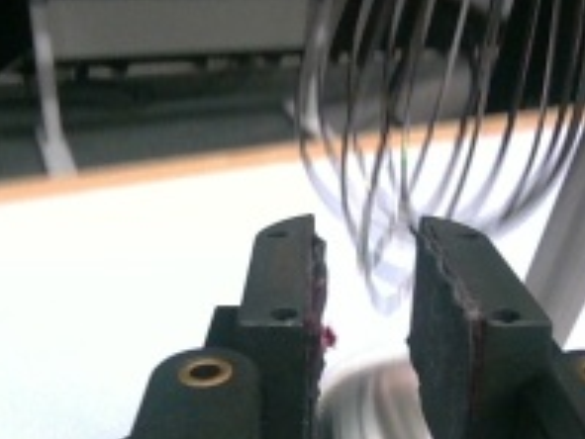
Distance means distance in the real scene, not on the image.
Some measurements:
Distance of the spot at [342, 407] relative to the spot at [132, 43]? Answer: 60.6 inches
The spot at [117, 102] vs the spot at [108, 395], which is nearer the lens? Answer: the spot at [108, 395]
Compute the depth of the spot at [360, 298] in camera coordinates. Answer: 13.4 inches
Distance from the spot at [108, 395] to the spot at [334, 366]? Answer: 3.9 inches
